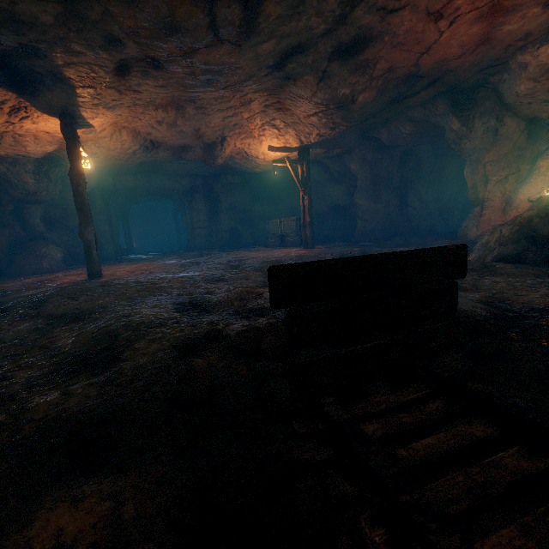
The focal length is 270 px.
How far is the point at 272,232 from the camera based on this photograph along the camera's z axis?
1700 centimetres

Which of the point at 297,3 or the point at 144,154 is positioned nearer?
the point at 297,3

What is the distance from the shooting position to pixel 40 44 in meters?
4.96

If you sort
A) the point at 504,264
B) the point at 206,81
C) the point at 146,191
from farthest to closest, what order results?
1. the point at 146,191
2. the point at 206,81
3. the point at 504,264

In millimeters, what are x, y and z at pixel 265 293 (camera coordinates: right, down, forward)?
(-125, 267, 3801)

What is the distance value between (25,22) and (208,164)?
32.2 feet

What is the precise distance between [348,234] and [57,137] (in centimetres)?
1514

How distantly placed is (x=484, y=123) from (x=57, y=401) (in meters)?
12.7

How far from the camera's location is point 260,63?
6.59m

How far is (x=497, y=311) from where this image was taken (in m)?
2.79

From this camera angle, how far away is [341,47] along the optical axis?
6184 millimetres

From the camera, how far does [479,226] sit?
964 cm

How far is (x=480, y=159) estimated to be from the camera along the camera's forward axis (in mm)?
9516

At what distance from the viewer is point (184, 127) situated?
1068cm

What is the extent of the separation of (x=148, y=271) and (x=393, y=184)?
13.6m

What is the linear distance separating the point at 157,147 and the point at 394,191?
492 inches

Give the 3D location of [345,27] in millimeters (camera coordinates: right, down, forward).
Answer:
(1444, -5050, 5602)

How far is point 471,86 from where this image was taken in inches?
349

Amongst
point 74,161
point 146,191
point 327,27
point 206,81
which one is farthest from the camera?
point 146,191

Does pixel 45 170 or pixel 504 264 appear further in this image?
pixel 45 170

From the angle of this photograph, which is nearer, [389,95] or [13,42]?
[13,42]

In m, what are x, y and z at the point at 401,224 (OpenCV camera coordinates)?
(7.32, -2.88, 15.77)

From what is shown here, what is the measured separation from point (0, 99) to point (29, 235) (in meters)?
7.88
